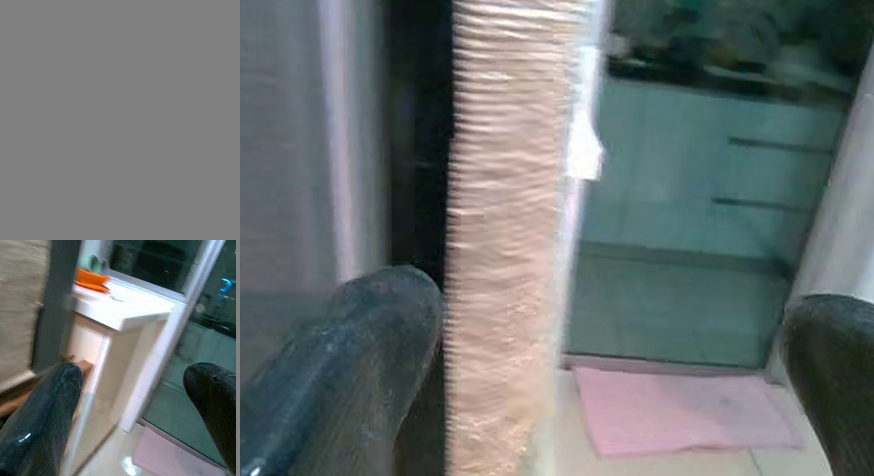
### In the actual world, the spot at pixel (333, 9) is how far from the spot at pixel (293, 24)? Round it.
roughly 0.01 metres

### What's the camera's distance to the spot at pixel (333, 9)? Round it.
roughly 0.09 metres

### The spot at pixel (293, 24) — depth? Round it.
roughly 0.10 metres

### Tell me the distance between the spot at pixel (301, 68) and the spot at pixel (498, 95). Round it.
roughly 0.03 metres

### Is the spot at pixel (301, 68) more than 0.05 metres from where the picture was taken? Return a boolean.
true

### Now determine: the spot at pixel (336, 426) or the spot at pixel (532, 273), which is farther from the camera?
the spot at pixel (532, 273)

